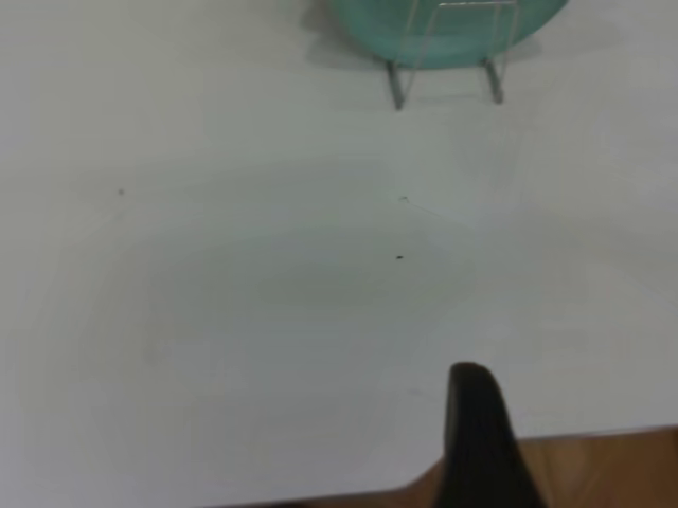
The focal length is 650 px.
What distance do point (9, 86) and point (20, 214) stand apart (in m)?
0.12

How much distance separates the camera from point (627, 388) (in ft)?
1.48

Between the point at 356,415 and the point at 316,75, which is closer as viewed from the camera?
the point at 356,415

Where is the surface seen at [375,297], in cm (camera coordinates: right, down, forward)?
(2.1, 2.6, 46.8)

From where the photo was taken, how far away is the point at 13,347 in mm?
441

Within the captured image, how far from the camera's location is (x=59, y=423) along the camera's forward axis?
1.388ft

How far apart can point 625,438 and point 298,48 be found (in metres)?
0.40

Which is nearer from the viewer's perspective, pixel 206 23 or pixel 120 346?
pixel 120 346

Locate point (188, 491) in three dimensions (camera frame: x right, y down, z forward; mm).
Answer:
(-99, 144, 410)

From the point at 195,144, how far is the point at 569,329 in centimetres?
31.5

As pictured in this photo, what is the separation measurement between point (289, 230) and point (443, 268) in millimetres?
118

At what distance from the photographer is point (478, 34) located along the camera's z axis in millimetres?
532

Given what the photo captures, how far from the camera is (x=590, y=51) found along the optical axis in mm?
573

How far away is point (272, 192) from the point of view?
0.50 metres

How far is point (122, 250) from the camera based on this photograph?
47.4cm

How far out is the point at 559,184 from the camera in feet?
1.69

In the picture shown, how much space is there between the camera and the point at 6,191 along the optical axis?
489 mm

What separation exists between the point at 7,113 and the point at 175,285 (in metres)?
0.20

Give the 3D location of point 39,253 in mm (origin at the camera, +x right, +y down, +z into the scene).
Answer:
(-220, -6, 470)

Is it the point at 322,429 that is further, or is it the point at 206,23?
the point at 206,23

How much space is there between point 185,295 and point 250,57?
8.63 inches
